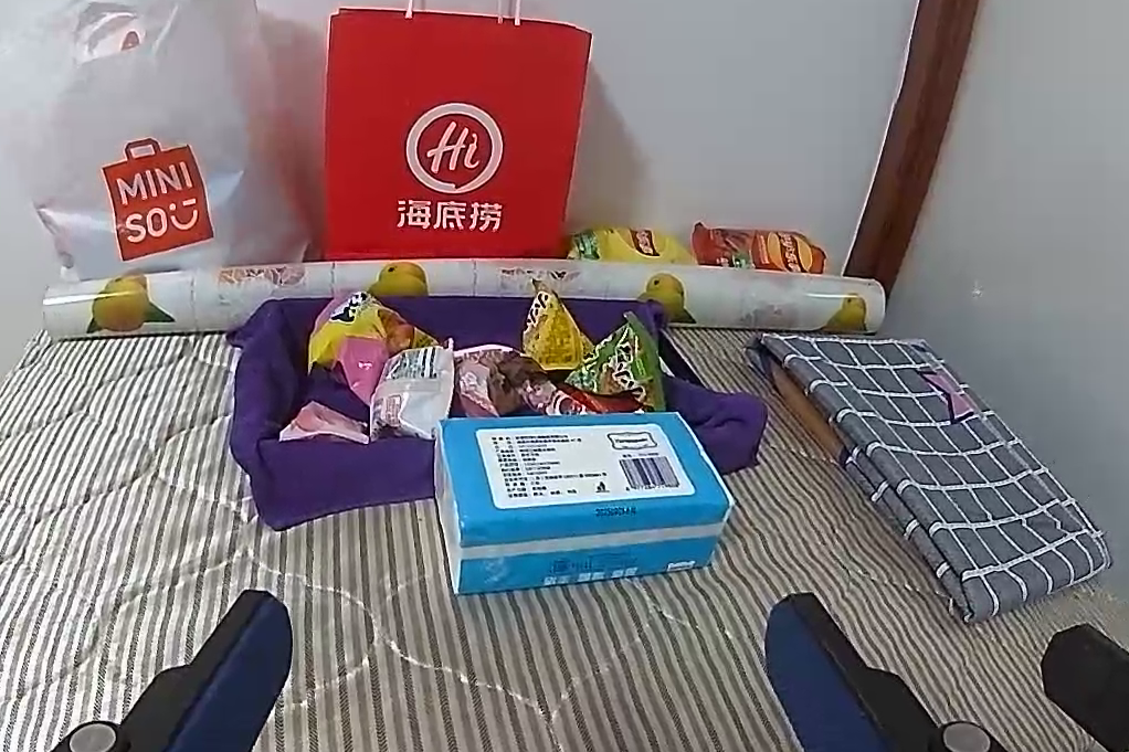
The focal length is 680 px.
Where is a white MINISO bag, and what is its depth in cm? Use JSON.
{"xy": [138, 101], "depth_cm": 43.1}
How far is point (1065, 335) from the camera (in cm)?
55.9
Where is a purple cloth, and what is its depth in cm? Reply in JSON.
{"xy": [304, 479], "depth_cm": 38.8}
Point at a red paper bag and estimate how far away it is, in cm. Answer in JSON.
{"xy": [451, 116], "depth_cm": 54.1}
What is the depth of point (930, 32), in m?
0.634
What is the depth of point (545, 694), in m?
0.316
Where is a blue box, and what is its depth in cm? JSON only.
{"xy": [623, 495], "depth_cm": 35.8}
